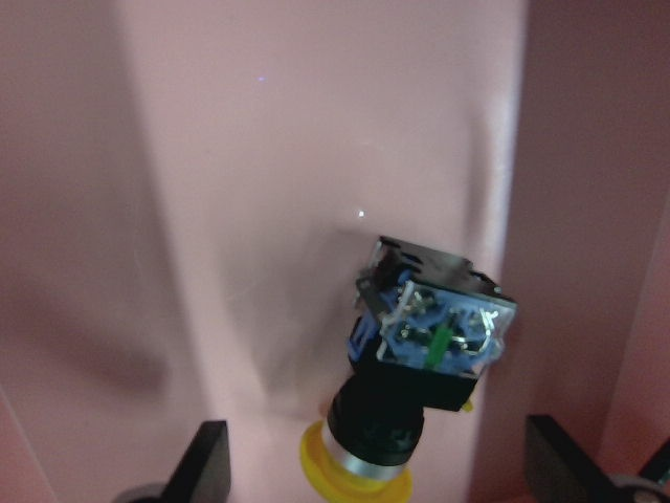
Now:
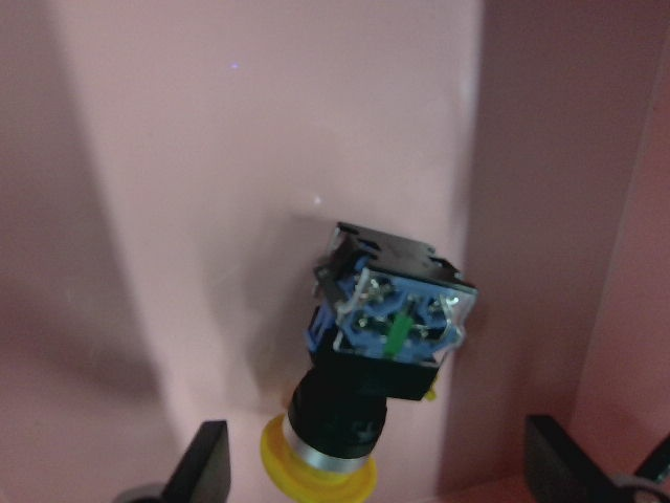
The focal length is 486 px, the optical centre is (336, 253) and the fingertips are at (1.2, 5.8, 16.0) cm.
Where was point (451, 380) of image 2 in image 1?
[485, 393]
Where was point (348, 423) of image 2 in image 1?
[387, 431]
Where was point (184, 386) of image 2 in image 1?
[226, 390]
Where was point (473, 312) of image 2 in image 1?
[512, 326]
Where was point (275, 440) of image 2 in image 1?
[314, 446]
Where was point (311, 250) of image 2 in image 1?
[353, 262]
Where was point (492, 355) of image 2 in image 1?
[526, 369]
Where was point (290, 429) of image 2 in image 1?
[330, 435]
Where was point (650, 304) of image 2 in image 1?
out of view
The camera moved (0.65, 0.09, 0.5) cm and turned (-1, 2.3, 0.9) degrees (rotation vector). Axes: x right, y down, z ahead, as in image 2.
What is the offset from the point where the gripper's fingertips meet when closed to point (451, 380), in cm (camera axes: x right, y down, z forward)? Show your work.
In image 1: (485, 393)
Lens distortion: small
With the camera's turn undone = (485, 393) rotated by (1, -2.3, -0.9) degrees = (465, 380)
Shift in x = 465 - 451 = 14 px
Pixels from centre = 465 - 336 = 129 px
Depth = (focal length * move right - pixels from centre * move ahead) / shift = (486 * 0.65 - 129 * 0.5) / 14 = (315.9 - 64.5) / 14 = 251.4 / 14 = 18.0 cm
Right of the camera = (x - centre x) * depth / focal length = (451 - 336) * 18.0 / 486 = 4.3 cm
Down from the camera = (y - centre y) * depth / focal length = (380 - 253) * 18.0 / 486 = 4.7 cm
From the fingertips = (right, down, depth) - fingertips = (4.3, 4.7, 18.0) - (1.2, 5.8, 16.0) = (3.1, -1.1, 2.0) cm
Between the fingers? no
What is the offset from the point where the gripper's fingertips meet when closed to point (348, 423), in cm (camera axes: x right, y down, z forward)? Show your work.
In image 1: (387, 431)
Lens distortion: small
With the camera's turn undone = (387, 431) rotated by (1, -2.3, -0.9) degrees = (370, 420)
Shift in x = 370 - 348 = 22 px
Pixels from centre = 370 - 336 = 34 px
Depth = (focal length * move right - pixels from centre * move ahead) / shift = (486 * 0.65 - 34 * 0.5) / 22 = (315.9 - 17) / 22 = 298.9 / 22 = 13.6 cm
Right of the camera = (x - centre x) * depth / focal length = (348 - 336) * 13.6 / 486 = 0.3 cm
Down from the camera = (y - centre y) * depth / focal length = (423 - 253) * 13.6 / 486 = 4.8 cm
From the fingertips = (right, down, depth) - fingertips = (0.3, 4.8, 13.6) - (1.2, 5.8, 16.0) = (-0.9, -1.0, -2.4) cm
Between the fingers? maybe
